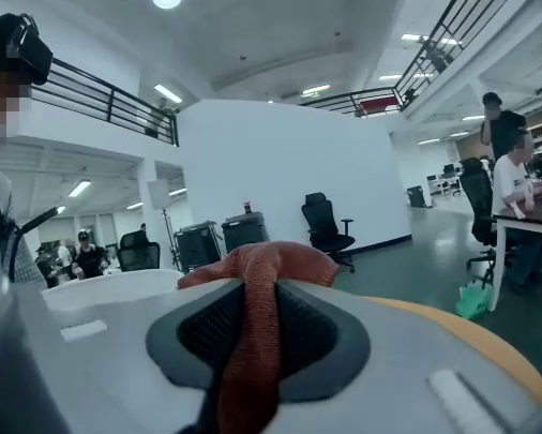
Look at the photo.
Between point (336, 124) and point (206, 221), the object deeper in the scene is point (206, 221).
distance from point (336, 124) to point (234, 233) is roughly 7.3 ft
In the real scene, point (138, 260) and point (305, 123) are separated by 9.3 ft, point to point.
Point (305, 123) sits 7.5 ft from the camera.
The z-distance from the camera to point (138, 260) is 4.2 ft.
